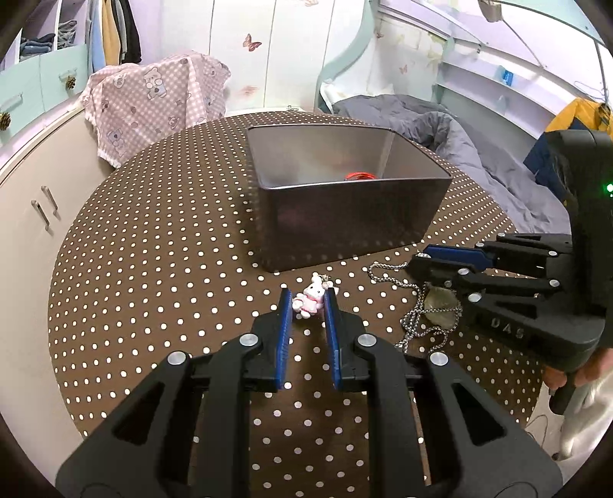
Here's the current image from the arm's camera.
Is the point at x=300, y=72 less than 56 centimetres away from where the picture was taken? No
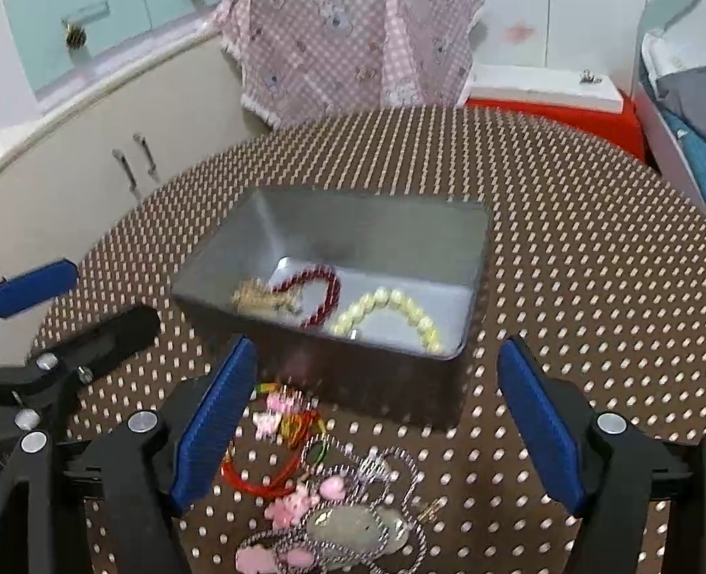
Is the point at x=396, y=364 less than 8 centimetres away from where the picture was taken? No
